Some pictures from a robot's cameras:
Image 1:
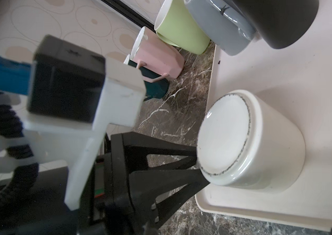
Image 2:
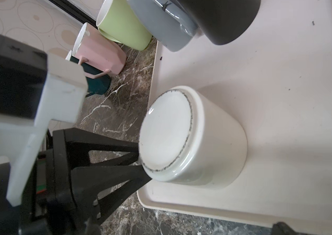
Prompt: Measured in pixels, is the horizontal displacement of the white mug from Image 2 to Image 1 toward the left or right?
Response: right

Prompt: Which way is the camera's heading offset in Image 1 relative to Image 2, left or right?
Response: left

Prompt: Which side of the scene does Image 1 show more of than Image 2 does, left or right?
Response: left

